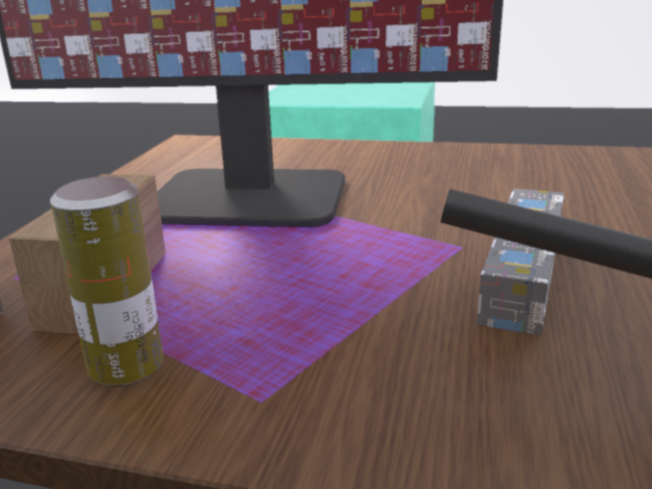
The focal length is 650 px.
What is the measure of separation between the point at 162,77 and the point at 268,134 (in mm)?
132

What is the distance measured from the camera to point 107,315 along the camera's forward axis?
40.1 cm

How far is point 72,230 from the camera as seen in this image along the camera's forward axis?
1.241ft

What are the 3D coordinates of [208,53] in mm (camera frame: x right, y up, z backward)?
(-127, 205, -688)

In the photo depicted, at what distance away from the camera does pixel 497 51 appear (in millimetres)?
654

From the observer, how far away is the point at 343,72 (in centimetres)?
67.9

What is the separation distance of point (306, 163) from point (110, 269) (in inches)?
20.24

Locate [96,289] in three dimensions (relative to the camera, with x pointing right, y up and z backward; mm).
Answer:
(-142, -28, -393)

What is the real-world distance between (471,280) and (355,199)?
0.22 meters

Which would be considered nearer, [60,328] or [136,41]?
[60,328]

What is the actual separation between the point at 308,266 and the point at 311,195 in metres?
0.16

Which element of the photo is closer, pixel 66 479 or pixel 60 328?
pixel 66 479

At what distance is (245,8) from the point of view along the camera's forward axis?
0.66m

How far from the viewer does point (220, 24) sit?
2.211 ft

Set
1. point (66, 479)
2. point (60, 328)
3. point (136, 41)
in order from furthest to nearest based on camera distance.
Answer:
1. point (136, 41)
2. point (60, 328)
3. point (66, 479)

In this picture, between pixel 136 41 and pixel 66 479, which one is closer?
pixel 66 479

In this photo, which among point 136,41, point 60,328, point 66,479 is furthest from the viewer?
point 136,41

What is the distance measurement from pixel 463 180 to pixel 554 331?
340 mm

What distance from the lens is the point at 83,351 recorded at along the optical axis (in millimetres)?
423

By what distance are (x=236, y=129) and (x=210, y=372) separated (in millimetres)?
362

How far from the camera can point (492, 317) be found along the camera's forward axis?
1.588ft

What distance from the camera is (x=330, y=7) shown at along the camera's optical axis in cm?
65.4

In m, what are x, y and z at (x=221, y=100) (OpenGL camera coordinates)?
(-0.117, 0.161, -0.718)
